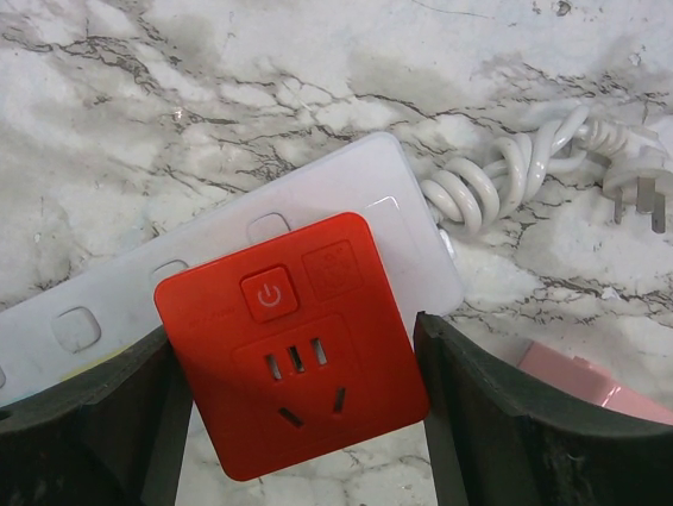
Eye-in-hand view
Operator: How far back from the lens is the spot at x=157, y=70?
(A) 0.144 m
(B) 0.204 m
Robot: B
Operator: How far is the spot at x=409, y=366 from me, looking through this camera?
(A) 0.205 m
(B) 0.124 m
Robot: B
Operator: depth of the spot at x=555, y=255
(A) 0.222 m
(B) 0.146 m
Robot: A
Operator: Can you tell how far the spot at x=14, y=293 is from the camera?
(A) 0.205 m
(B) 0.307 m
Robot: A
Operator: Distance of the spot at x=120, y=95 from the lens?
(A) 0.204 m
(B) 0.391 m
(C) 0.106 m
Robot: A
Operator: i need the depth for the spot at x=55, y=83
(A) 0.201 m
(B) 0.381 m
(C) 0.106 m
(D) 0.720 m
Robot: A
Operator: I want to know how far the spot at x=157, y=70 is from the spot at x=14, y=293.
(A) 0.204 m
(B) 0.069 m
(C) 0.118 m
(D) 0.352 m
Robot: C
